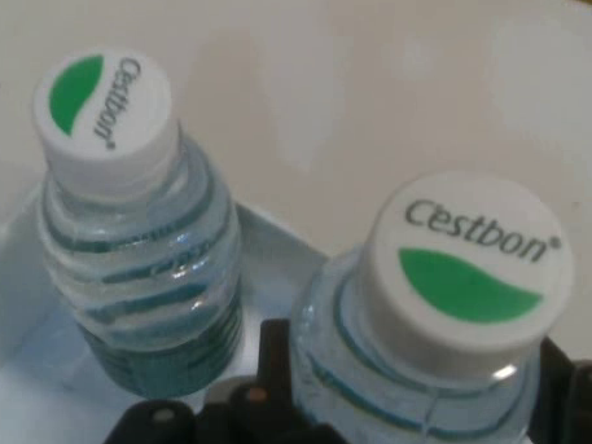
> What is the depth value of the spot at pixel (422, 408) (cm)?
14.5 cm or so.
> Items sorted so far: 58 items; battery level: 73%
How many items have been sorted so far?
58 items
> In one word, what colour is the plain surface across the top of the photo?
Beige
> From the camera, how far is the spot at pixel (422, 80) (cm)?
It's 42.1 cm away.
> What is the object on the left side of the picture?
It is a clear plastic bottle with a white cap.
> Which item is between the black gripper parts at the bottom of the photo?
A Cestbon bottle
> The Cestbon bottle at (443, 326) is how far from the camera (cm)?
About 12.4 cm.
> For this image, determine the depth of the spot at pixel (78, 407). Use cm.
Maybe 33.0 cm.
